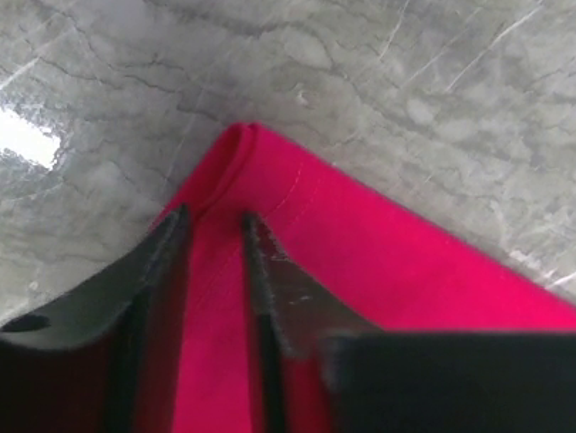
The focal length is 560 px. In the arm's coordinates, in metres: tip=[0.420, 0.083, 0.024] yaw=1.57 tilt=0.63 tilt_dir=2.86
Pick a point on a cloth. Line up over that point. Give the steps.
Cloth: at (396, 267)
Going straight down, the gripper lands at: (211, 213)
Error right in the picture ~ 0.060 m
Error up in the picture ~ -0.024 m
Picture right, in the arm's axes = (cos(yaw), sin(yaw)) = (cos(1.57), sin(1.57)) = (0.001, 1.000)
Picture up, in the arm's axes = (-sin(yaw), cos(yaw)) = (-1.000, 0.001)
Move = error right * picture right + error up * picture up = 0.060 * (0.001, 1.000) + (-0.024) * (-1.000, 0.001) = (0.024, 0.060) m
Target = tip + move = (0.420, 0.083) + (0.024, 0.060) = (0.444, 0.143) m
Length of the move = sqrt(0.024**2 + 0.060**2) = 0.065 m
Lined up to begin with (within 0.02 m)? 0.065 >= 0.02, so no
